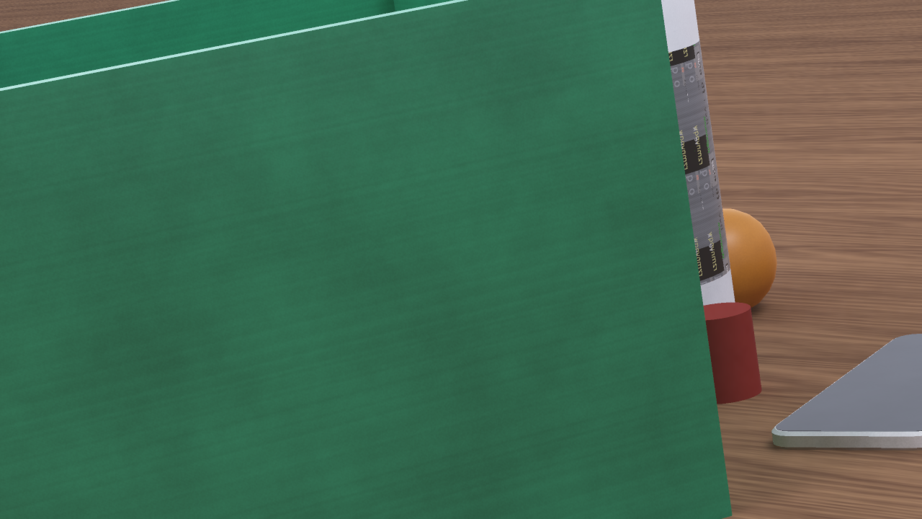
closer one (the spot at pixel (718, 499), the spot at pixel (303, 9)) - the spot at pixel (718, 499)
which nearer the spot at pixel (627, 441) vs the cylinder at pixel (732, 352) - the spot at pixel (627, 441)
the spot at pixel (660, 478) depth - 1014 mm
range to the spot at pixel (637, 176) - 995 mm
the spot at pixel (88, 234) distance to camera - 911 mm
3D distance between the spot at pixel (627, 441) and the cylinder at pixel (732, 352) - 199 mm
